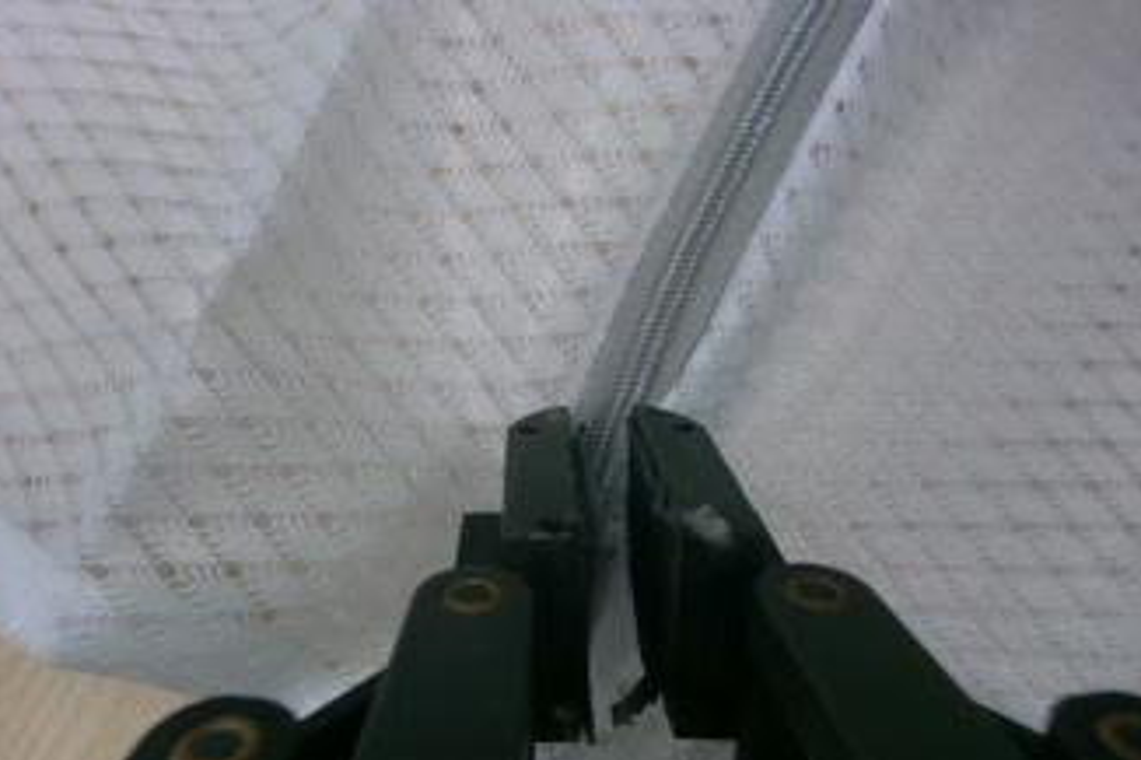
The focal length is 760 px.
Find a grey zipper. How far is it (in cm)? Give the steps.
Position in the image: (792, 61)
Opposite edges: (665, 215), (740, 253)
Span in pixels = √((740 - 665)² + (253 - 215)²) = 84 px
Physical span ≈ 1.2 cm
Distance from the camera = focal length · physical span / span in pixels = 760 · 1.2 / 84 = 10.9 cm
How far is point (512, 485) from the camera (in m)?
0.08
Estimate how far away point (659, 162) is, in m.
0.11
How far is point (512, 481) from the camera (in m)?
0.08
